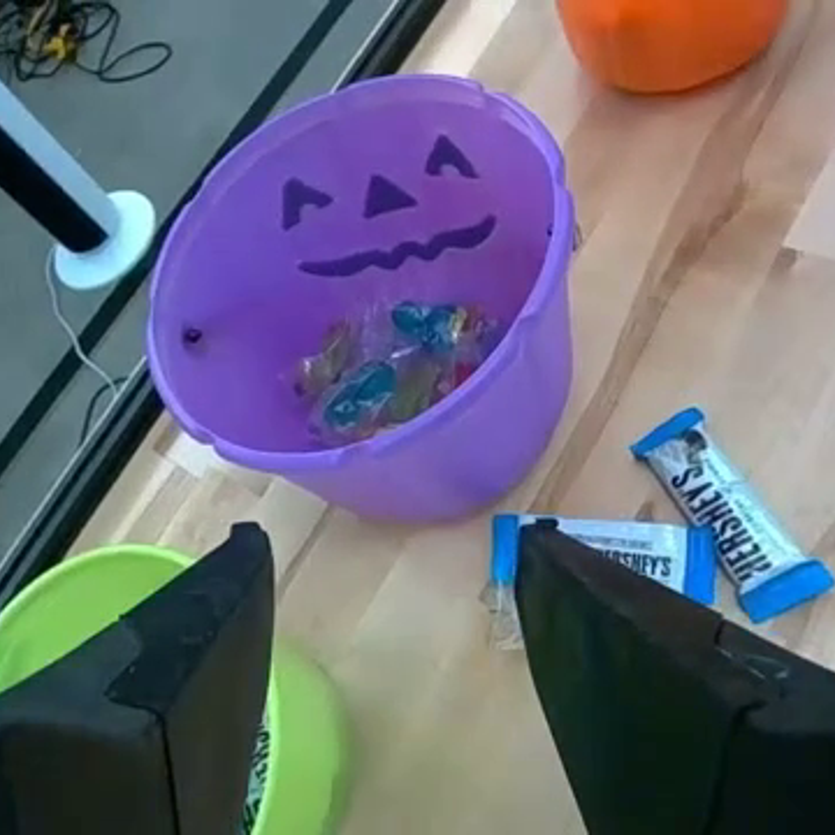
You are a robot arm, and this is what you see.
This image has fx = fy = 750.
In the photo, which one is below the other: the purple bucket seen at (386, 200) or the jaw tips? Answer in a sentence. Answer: The jaw tips appear below the purple bucket seen at (386, 200) in the photo.
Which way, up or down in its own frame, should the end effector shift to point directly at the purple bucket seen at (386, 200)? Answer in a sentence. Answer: Move the gripper up.
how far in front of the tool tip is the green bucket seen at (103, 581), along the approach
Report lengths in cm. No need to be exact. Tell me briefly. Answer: 17 centimeters ahead.
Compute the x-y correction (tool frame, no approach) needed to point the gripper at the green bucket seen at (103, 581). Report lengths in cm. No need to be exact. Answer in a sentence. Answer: Jog 10 centimeters left and 11 centimeters down.
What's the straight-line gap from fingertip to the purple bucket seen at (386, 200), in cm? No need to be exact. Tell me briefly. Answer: Approximately 30 centimeters.
